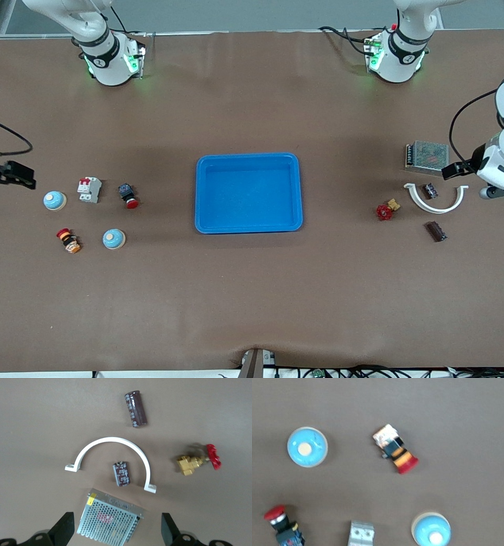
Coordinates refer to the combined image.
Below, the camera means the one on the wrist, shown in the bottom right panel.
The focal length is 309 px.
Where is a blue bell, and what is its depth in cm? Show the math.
Pixel: (430, 531)
Edges: (417, 516), (445, 545)
Apparent size = sqrt((445 - 417)^2 + (545 - 516)^2) = 40 px
True size: about 6.4 cm
Depth = focal length * true size / apparent size = 309 * 6.4 / 40 = 49.4 cm
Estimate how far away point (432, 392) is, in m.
0.488
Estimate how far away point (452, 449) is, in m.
0.504
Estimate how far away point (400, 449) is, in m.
0.478
